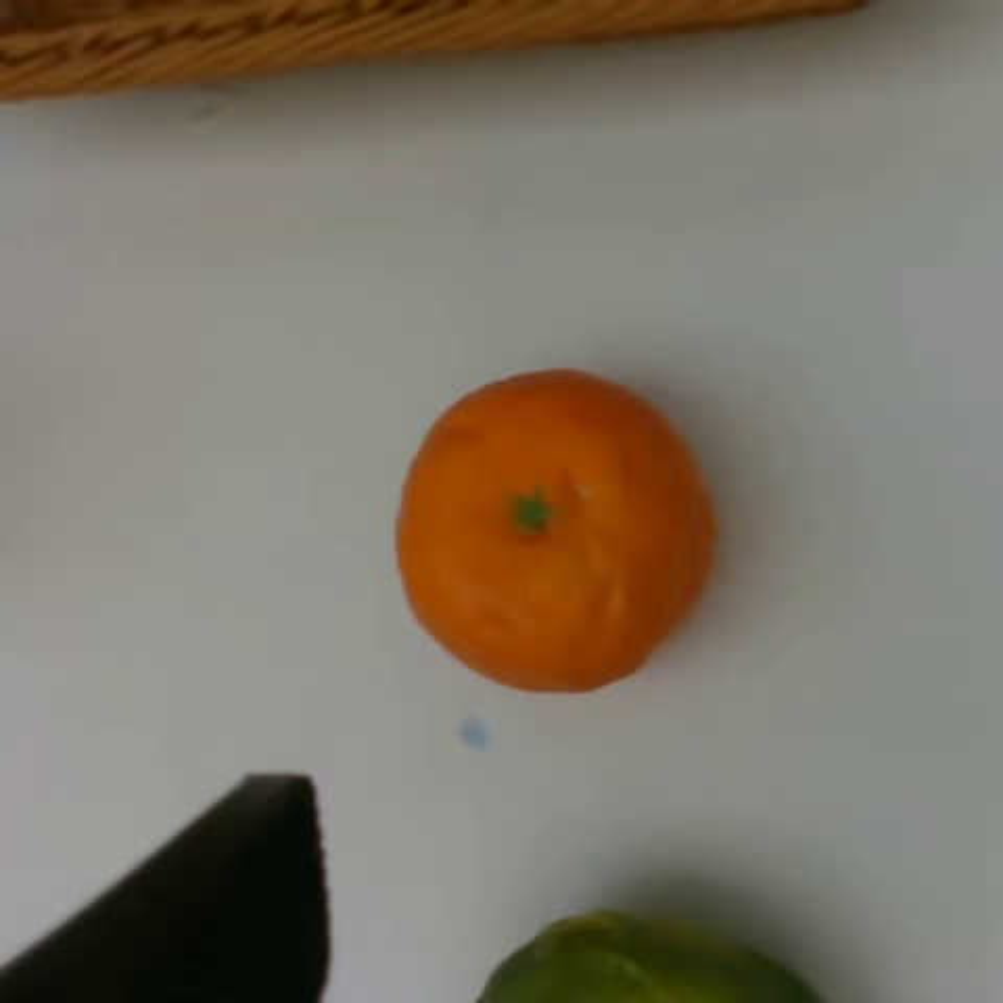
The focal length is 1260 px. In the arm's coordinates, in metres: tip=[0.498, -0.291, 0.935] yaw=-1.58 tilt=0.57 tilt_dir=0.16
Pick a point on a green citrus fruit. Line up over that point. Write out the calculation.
Green citrus fruit: pixel (640, 960)
Going straight down, the gripper lands at: (772, 762)
Gap right in the image ~ -0.029 m
Gap up in the image ~ -0.040 m
Image right, in the arm's axes = (cos(yaw), sin(yaw)) = (cos(-1.58), sin(-1.58)) = (-0.009, -1.000)
Image up, in the arm's axes = (-sin(yaw), cos(yaw)) = (1.000, -0.009)
Move = gap right * image right + gap up * image up = -0.029 * (-0.009, -1.000) + (-0.040) * (1.000, -0.009) = (-0.040, 0.029) m
Goal = tip + move = (0.498, -0.291) + (-0.040, 0.029) = (0.458, -0.262) m
Length of the move = sqrt((-0.040)**2 + 0.029**2) = 0.049 m
Lined up before the move (within 0.02 m)? 0.049 >= 0.02, so no
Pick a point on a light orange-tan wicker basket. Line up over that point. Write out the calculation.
Light orange-tan wicker basket: pixel (314, 38)
Going straight down, the gripper lands at: (772, 762)
Gap right in the image ~ -0.113 m
Gap up in the image ~ 0.186 m
Image right, in the arm's axes = (cos(yaw), sin(yaw)) = (cos(-1.58), sin(-1.58)) = (-0.009, -1.000)
Image up, in the arm's axes = (-sin(yaw), cos(yaw)) = (1.000, -0.009)
Move = gap right * image right + gap up * image up = -0.113 * (-0.009, -1.000) + 0.186 * (1.000, -0.009) = (0.187, 0.111) m
Goal = tip + move = (0.498, -0.291) + (0.187, 0.111) = (0.685, -0.180) m
Length of the move = sqrt(0.187**2 + 0.111**2) = 0.217 m
Lined up before the move (within 0.02 m)? 0.217 >= 0.02, so no
